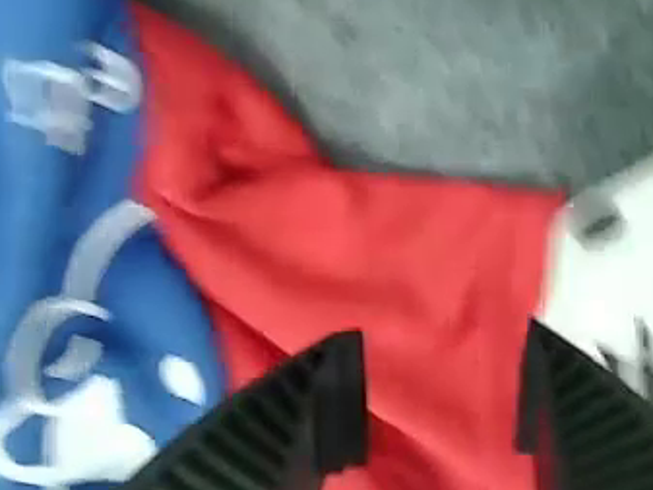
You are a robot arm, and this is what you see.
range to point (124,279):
21.7 cm
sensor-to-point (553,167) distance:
20.7 cm
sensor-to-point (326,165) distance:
21.2 cm
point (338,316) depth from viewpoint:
21.0 cm
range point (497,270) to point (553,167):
2.8 cm
